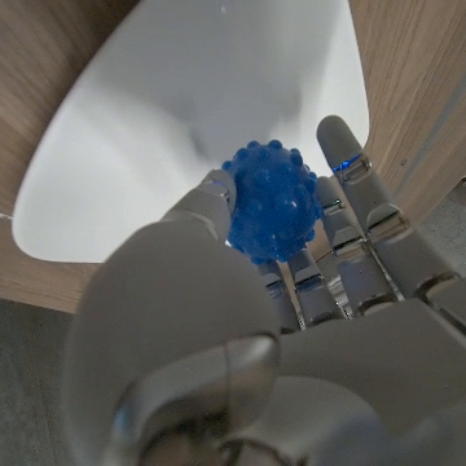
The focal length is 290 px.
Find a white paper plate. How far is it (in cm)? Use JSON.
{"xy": [185, 117], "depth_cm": 15.3}
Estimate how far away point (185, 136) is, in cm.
16.3
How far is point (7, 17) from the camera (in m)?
0.10
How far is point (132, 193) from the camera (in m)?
0.17
